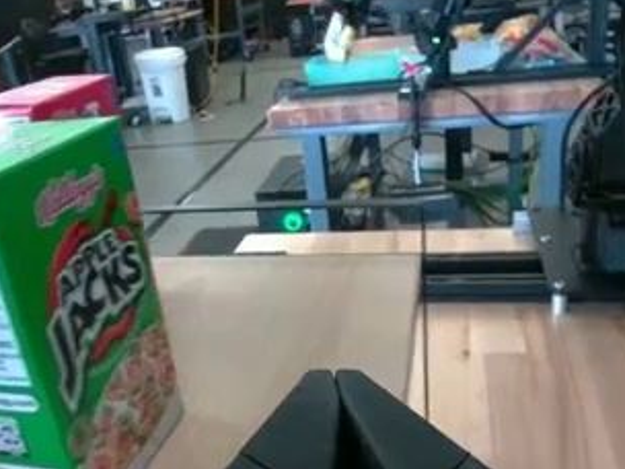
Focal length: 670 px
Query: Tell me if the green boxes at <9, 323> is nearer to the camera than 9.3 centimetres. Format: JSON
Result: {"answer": false}
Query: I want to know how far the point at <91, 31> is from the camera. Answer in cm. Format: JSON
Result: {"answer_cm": 495}
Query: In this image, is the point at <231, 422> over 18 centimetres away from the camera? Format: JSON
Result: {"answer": true}
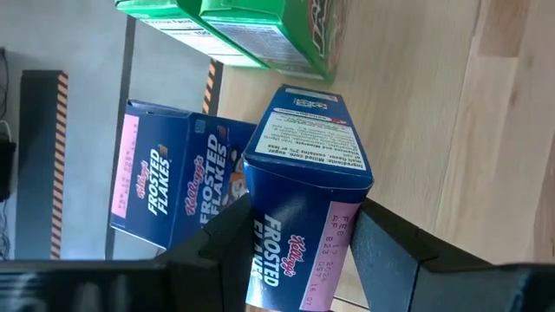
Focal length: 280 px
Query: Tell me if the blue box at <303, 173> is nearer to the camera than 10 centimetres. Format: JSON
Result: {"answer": true}
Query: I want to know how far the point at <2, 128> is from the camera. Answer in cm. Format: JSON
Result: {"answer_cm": 213}
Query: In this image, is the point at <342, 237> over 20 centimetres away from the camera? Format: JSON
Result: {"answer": false}
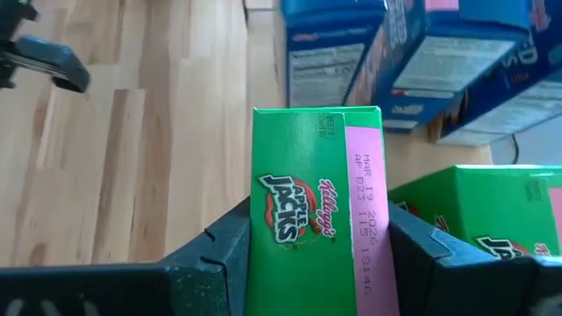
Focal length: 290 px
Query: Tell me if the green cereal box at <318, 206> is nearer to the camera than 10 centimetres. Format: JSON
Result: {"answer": true}
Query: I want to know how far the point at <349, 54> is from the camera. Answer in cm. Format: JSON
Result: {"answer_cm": 14}
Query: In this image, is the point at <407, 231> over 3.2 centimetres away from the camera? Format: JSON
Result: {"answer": true}
